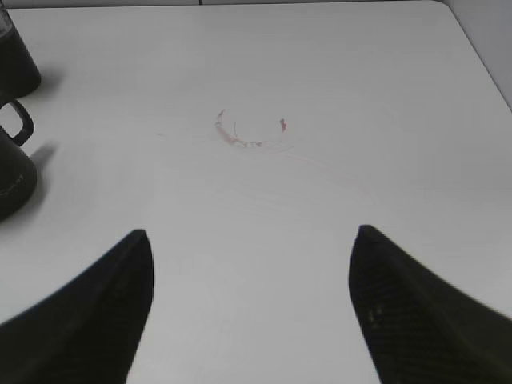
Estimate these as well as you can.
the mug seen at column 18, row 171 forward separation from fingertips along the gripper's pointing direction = 248 mm
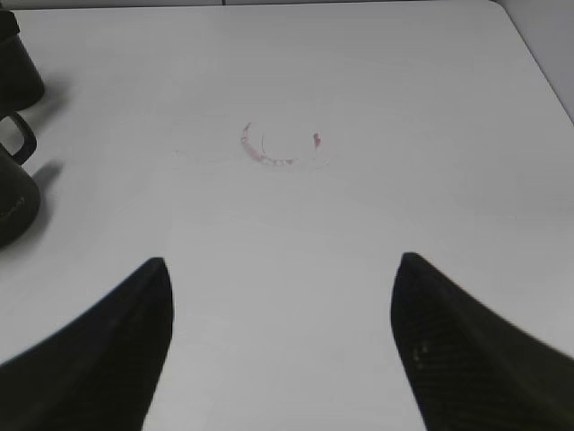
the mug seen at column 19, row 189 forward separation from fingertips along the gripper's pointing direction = 248 mm
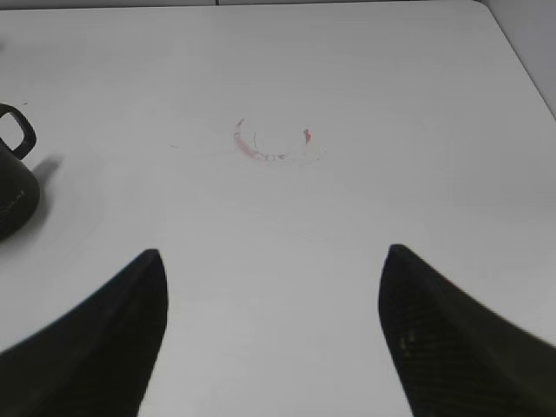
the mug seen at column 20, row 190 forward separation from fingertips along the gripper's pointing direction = 246 mm
